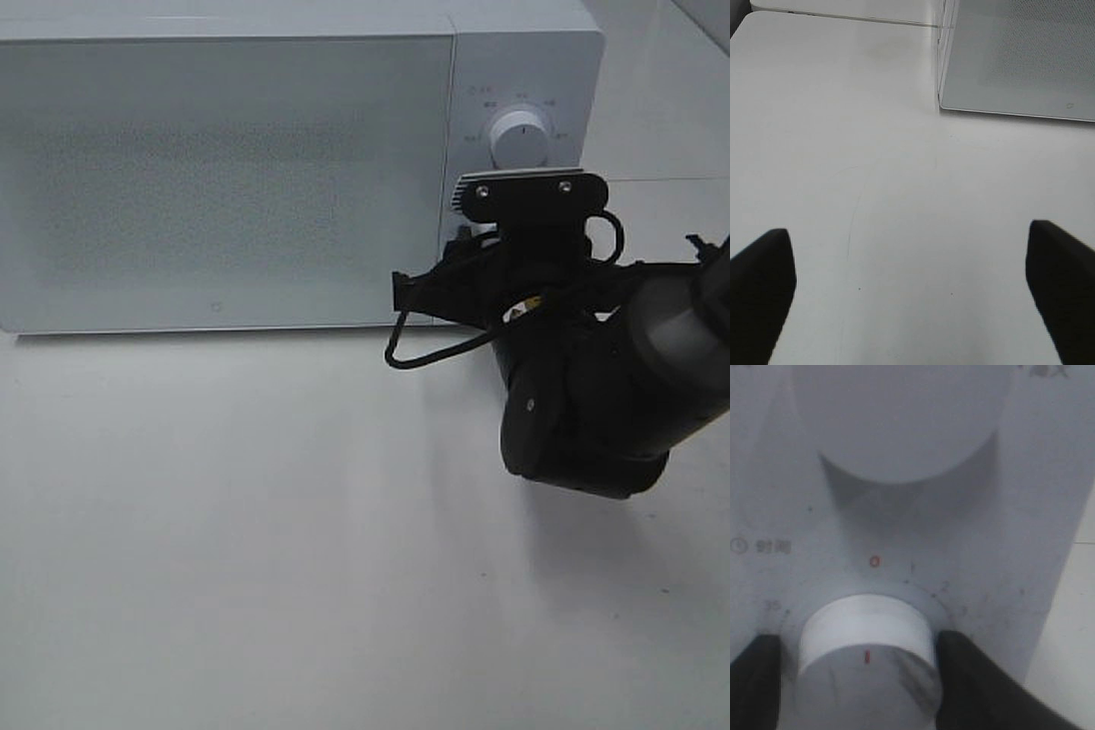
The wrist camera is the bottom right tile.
1. For alignment with the timer knob at pixel (867, 661), how much vertical motion in the tool frame does the gripper need? No need to be exact.
up 1 centimetre
